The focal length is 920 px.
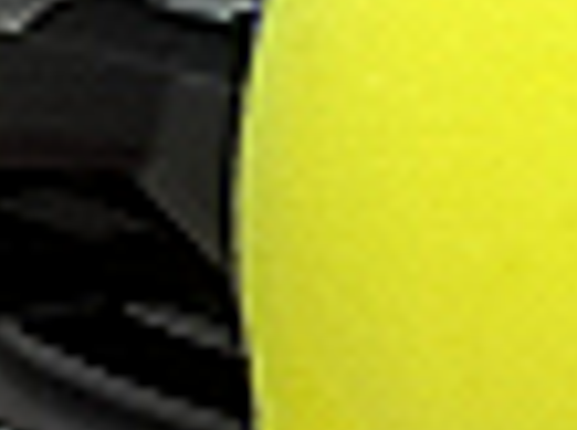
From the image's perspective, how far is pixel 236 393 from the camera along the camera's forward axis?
42.2 centimetres

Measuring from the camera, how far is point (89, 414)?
453 millimetres

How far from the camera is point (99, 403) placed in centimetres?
45.0

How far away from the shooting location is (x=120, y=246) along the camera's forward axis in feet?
0.930

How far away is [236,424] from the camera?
16.28 inches

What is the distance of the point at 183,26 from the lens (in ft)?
1.272

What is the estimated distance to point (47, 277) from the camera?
0.854ft

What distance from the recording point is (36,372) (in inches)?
18.14

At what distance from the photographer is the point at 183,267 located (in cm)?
30.3
